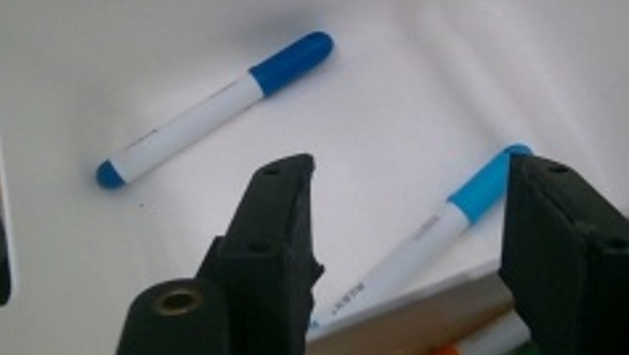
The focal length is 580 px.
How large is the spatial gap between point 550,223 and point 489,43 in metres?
0.236

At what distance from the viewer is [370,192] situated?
0.911 feet

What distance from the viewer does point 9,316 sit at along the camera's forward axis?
0.592 feet

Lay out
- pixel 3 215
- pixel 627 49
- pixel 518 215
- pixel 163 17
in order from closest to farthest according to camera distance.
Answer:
pixel 518 215
pixel 3 215
pixel 627 49
pixel 163 17

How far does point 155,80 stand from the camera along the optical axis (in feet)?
0.958

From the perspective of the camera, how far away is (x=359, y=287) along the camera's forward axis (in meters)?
0.258

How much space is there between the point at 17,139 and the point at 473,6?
22.4cm

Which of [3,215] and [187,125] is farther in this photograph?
[187,125]

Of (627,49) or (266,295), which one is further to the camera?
(627,49)

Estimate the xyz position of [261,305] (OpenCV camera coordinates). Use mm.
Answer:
(-7, 17, 76)

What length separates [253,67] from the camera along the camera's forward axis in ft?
0.957

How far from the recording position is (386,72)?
301 millimetres

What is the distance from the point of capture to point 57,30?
0.809 ft

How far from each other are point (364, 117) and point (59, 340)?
0.549 feet

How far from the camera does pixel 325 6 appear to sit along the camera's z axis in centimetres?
29.8

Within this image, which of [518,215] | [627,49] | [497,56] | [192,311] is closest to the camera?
[192,311]

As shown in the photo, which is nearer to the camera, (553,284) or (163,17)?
(553,284)

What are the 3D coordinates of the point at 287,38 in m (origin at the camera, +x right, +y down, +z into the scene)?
(-0.013, -0.073, 0.302)

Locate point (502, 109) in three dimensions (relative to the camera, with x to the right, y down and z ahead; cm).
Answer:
(9.6, -3.4, 28.5)

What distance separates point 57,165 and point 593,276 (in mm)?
225

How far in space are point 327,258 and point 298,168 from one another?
0.169 metres

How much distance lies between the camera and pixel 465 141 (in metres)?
0.282
